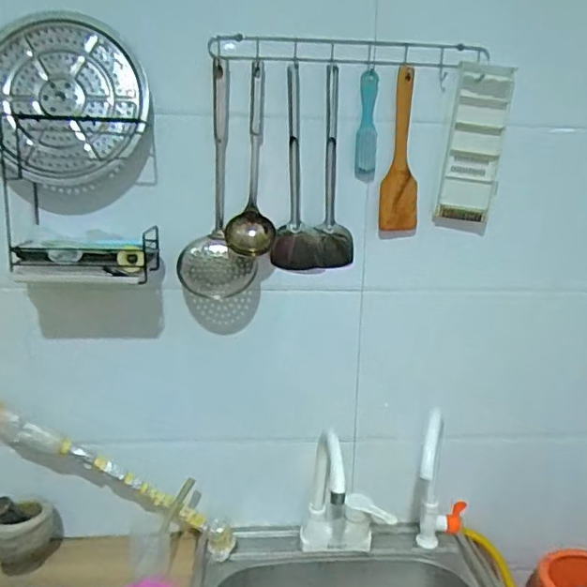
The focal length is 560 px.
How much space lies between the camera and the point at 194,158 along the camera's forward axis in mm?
924

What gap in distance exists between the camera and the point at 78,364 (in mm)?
953

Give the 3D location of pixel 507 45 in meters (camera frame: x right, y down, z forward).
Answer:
(0.433, -0.501, 1.133)

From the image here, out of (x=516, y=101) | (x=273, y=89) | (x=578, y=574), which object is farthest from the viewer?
(x=516, y=101)

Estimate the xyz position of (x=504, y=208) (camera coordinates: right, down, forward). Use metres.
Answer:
(0.465, -0.188, 1.238)

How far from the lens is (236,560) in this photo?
100.3cm

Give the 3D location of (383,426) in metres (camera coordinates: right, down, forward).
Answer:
(0.177, 0.263, 1.109)

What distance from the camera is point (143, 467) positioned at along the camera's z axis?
3.396ft

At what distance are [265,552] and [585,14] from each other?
3.804ft

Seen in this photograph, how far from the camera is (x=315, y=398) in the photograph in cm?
106.9

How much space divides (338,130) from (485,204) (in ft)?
0.921

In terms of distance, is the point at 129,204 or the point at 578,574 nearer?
the point at 129,204

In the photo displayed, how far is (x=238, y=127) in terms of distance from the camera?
3.005 ft

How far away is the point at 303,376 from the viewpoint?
105.7cm

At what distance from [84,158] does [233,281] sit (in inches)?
12.06

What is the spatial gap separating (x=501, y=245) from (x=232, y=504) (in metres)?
0.794

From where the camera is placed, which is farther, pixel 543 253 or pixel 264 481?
pixel 543 253

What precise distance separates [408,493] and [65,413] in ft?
2.174

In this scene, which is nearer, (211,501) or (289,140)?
(289,140)

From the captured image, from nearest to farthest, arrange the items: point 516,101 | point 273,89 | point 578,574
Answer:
point 273,89 → point 578,574 → point 516,101

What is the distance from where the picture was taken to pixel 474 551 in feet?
3.461

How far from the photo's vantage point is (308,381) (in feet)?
3.478

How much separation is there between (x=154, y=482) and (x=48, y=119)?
2.145 feet
